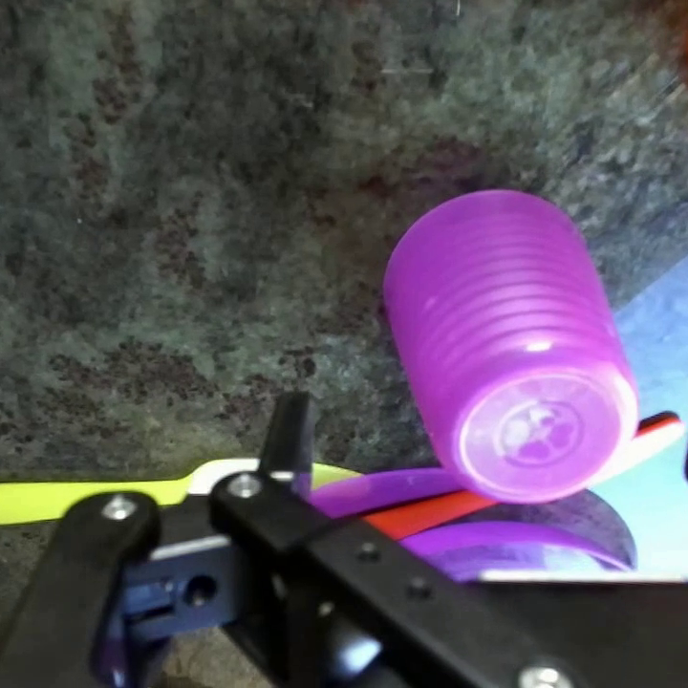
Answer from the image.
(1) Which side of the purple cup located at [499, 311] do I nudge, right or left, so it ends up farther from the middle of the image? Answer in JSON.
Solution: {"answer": "left"}
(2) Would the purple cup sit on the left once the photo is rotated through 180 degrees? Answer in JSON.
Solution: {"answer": "yes"}
